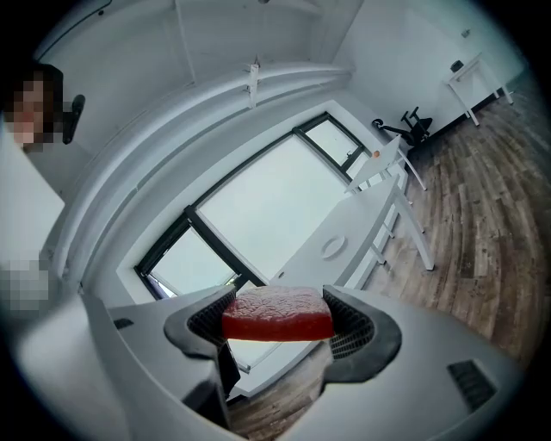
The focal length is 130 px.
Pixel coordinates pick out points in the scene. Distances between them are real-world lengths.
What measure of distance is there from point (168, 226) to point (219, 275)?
0.72 metres

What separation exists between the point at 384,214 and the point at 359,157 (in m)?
1.78

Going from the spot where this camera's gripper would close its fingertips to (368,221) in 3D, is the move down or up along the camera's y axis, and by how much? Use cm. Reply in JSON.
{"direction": "up", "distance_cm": 4.7}

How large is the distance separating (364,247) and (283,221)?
3.189 ft

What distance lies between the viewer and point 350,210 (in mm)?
721

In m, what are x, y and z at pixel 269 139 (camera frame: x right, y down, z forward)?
(-0.087, -0.915, 1.341)

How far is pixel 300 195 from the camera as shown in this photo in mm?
1440

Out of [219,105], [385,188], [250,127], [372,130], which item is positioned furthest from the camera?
[372,130]

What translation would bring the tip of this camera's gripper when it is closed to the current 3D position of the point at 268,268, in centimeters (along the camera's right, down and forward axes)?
(-8.6, 42.3, 113.4)

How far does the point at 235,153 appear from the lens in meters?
1.08

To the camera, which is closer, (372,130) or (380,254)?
(380,254)

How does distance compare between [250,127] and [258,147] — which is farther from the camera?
[258,147]

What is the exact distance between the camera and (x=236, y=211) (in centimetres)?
127.9

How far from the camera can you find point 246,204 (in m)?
1.31

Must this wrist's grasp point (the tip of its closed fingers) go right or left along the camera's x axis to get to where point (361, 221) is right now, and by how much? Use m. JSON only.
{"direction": "right", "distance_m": 0.383}

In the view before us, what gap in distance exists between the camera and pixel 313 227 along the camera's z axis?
4.599 feet

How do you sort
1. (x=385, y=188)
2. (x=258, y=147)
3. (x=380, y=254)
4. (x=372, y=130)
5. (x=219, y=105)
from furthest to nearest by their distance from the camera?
(x=372, y=130), (x=258, y=147), (x=380, y=254), (x=219, y=105), (x=385, y=188)

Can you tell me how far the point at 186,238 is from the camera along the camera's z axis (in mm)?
1158

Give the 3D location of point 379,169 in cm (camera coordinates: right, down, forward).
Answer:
(81.6, -41.0, 84.8)

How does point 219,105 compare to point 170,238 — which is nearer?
point 219,105

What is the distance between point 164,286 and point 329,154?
2.60m

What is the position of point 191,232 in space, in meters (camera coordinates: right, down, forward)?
(-0.869, 0.120, 1.172)

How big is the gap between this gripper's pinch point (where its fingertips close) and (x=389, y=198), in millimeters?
643

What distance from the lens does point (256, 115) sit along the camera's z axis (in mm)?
1147

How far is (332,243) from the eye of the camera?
1.977 ft

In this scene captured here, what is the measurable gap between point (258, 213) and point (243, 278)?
2.137ft

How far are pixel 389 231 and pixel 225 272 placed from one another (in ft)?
5.79
